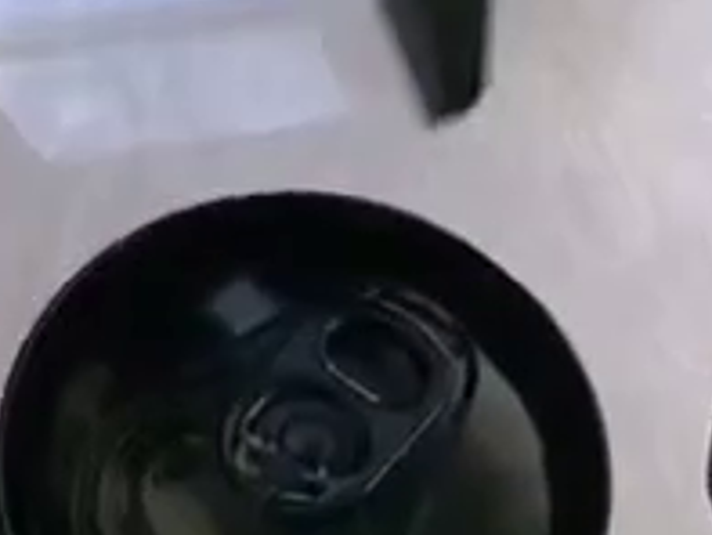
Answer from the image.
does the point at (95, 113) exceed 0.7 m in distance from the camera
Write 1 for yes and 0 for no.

0

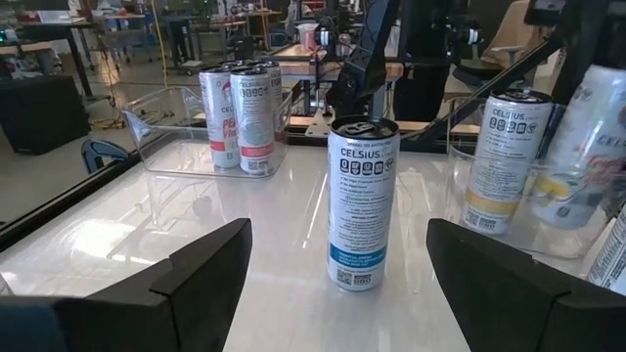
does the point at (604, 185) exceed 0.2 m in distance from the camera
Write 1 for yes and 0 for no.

1

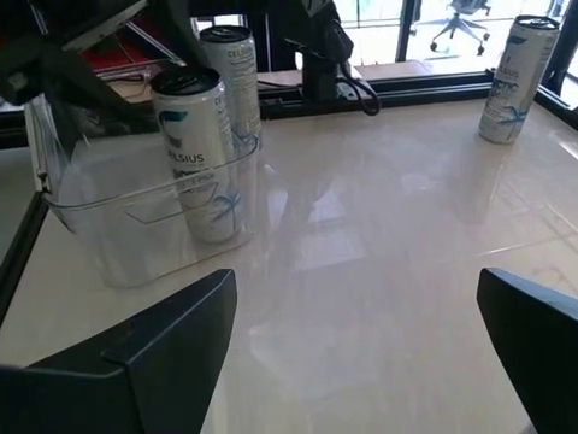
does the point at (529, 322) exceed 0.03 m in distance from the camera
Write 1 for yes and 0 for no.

1

